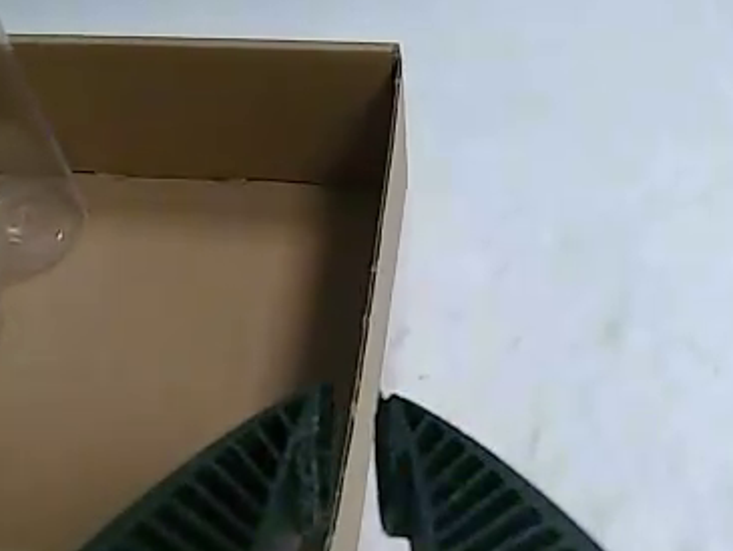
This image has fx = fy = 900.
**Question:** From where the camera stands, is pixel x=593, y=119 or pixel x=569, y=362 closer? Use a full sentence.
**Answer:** Between pixel x=593, y=119 and pixel x=569, y=362, the one closer to the camera is pixel x=569, y=362.

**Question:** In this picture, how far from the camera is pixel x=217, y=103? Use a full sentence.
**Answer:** Pixel x=217, y=103 is at a depth of 307 mm.

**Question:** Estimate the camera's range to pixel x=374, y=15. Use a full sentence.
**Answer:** Pixel x=374, y=15 has a depth from the camera of 417 mm.

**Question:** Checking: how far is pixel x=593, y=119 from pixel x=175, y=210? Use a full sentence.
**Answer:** The 3D distance between pixel x=593, y=119 and pixel x=175, y=210 comes to 165 mm.

